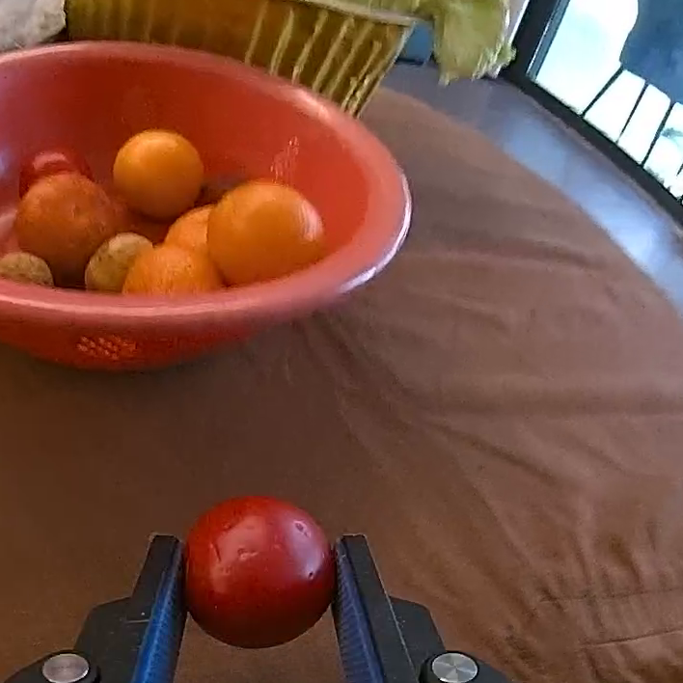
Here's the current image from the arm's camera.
the red fruit near (259, 573) depth value: 0.105 metres
the red fruit near (259, 573)_width: 0.029 metres
the red bowl near (45, 105) depth (from camera): 0.228 metres
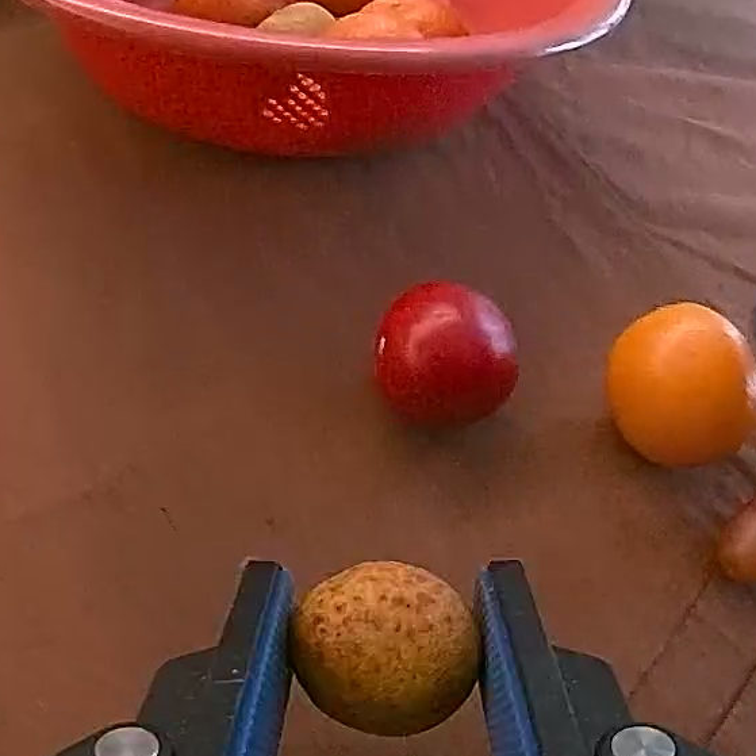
the brown speckled round fruit near (384, 651) depth value: 0.106 metres
the red tomato near (445, 353)_width: 0.030 metres
the red tomato near (445, 353) depth (from camera): 0.166 metres
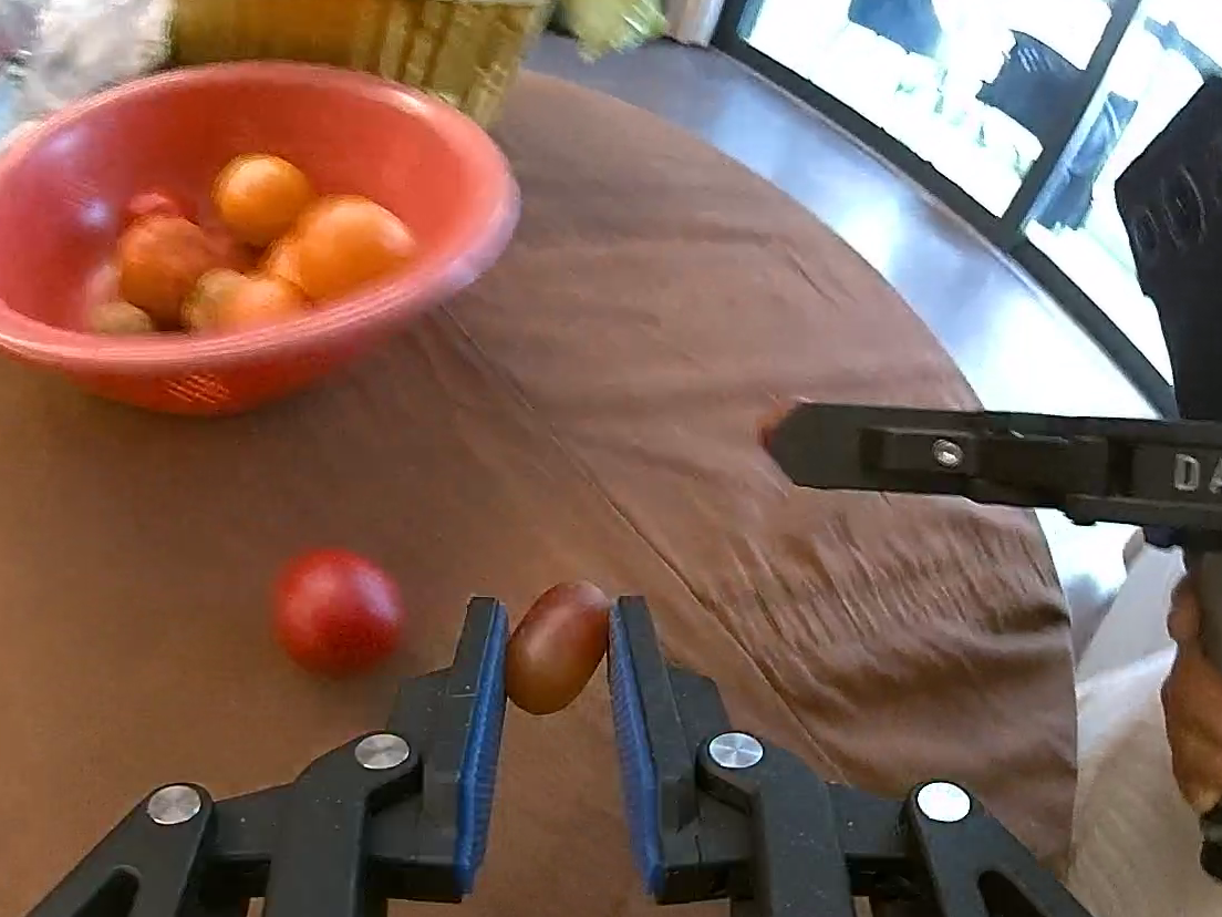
the red bowl near (58, 336) depth value: 0.130 metres
the small brownish-red tomato near (558, 648)_width: 0.016 metres
the small brownish-red tomato near (558, 648) depth (from camera): 0.115 metres
